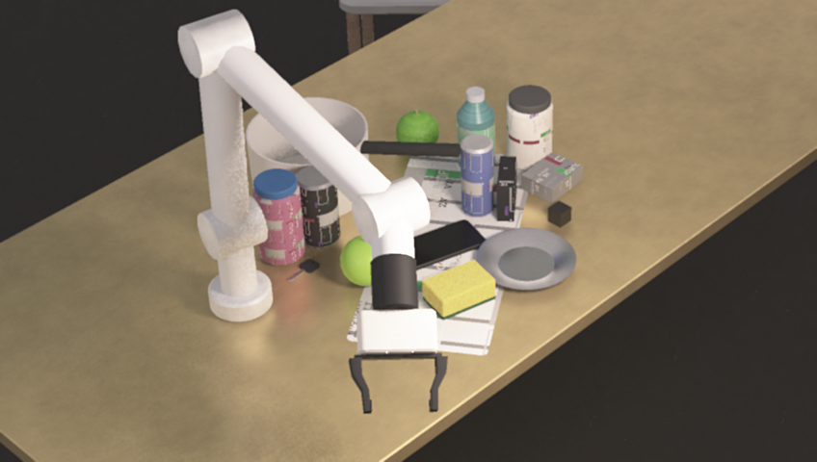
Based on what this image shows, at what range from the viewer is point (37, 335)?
2655 millimetres

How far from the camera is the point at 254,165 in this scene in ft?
9.34

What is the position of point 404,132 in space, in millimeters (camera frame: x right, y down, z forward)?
(-7, -167, 2964)

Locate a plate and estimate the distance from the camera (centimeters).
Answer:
(527, 258), 275.5 centimeters

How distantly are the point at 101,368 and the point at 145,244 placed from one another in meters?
0.30

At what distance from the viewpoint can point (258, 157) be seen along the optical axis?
2820 millimetres

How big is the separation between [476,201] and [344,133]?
283 mm

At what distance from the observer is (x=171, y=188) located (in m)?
2.95

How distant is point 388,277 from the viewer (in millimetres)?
2312

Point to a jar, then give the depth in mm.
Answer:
[279,216], 2704 mm

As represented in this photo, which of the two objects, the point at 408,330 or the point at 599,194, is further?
the point at 599,194

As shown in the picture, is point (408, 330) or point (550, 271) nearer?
point (408, 330)

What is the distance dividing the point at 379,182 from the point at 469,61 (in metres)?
0.93

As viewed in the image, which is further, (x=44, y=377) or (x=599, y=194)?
(x=599, y=194)

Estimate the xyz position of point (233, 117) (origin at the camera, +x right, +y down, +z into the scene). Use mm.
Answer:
(-245, -159, 2451)

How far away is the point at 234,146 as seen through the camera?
248.2 centimetres

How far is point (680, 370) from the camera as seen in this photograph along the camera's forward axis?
139.67 inches

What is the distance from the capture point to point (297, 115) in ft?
7.74

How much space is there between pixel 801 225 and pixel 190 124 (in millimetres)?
1498
